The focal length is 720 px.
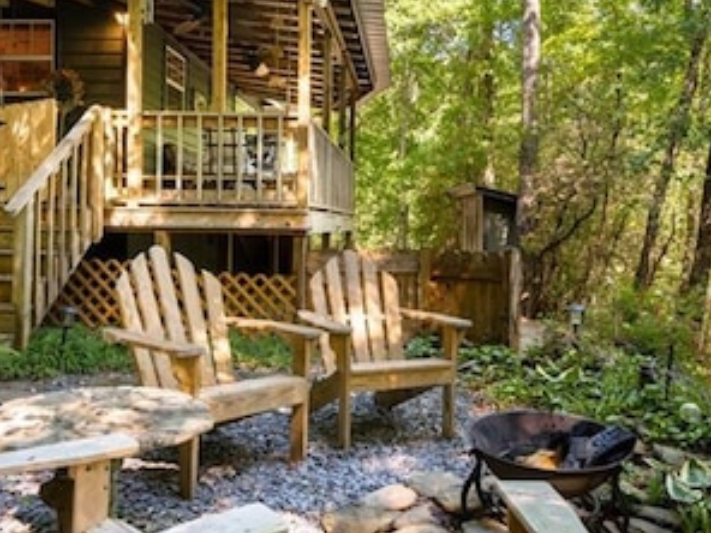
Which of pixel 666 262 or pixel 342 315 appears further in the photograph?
pixel 666 262

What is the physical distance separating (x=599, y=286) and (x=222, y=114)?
6361mm

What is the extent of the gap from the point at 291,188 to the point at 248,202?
495 mm

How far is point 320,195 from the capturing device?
26.2 ft

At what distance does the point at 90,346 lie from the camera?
20.5ft

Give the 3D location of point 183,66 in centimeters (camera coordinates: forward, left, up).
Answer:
(1154, 272, 323)

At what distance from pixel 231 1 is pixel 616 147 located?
5.40 m

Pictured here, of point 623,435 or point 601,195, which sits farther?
point 601,195

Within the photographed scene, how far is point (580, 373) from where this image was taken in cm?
594

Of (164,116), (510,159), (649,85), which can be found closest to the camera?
(164,116)

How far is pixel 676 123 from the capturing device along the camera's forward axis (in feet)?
31.2

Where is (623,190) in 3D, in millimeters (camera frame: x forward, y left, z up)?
(10172, -3876, 1105)

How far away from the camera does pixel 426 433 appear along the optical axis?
4.86m

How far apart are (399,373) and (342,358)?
40cm

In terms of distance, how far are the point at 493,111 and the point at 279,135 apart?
6760 millimetres

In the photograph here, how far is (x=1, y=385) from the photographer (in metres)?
5.35

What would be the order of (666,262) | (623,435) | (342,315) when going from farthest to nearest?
(666,262) → (342,315) → (623,435)

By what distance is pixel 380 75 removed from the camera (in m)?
12.4

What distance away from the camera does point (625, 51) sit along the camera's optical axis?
9489mm

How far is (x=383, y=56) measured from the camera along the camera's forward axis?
11.2 metres

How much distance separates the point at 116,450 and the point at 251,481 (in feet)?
5.41

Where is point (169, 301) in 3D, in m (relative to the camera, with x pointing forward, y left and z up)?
(4.07, 1.03, -0.18)

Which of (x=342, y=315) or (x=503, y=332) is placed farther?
(x=503, y=332)
